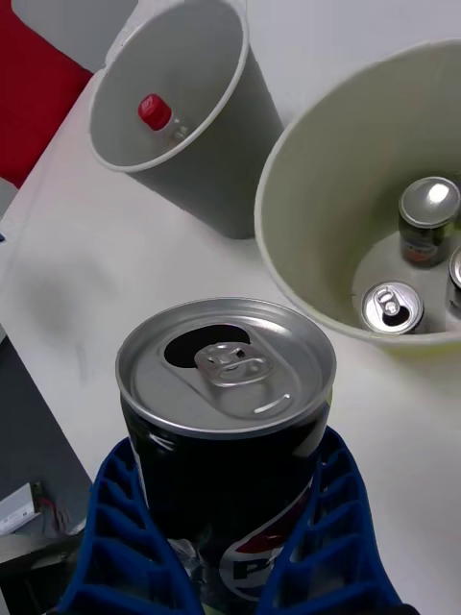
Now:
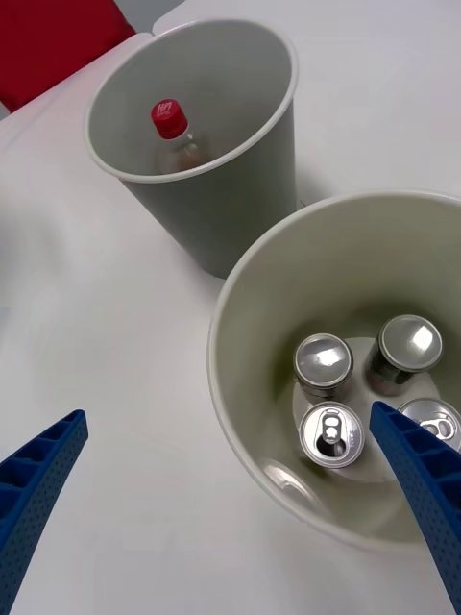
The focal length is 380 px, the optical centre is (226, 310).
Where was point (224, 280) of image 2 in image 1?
[250, 237]
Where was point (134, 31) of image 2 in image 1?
[92, 73]
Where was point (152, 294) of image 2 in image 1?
[194, 276]
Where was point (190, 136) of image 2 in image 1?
[177, 121]
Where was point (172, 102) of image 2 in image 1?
[152, 96]
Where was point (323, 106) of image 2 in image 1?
[279, 56]
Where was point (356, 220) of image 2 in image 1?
[339, 113]
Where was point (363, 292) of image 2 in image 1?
[373, 183]
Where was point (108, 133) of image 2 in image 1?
[110, 145]
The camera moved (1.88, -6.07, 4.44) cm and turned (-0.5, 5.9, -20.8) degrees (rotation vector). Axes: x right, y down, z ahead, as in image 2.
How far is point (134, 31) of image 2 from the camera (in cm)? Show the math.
In image 1: (92, 73)
Lens distortion: too large to triangulate
Depth by eye ≈ 83.7 cm
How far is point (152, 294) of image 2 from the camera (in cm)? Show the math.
In image 1: (194, 276)
Lens distortion: small
With the camera's turn undone = (194, 276) rotated by (0.5, -5.9, 20.8) degrees = (170, 256)
Shift in y = 256 - 294 = -38 px
Pixels from centre = 256 - 310 = -54 px
Depth = (focal length * move down - pixels from centre * move ahead) / shift = (380 * (-6.07) - (-54) * 4.44) / (-38) = (-2306.6 - (-239.76)) / (-38) = -2066.84 / (-38) = 54.4 cm
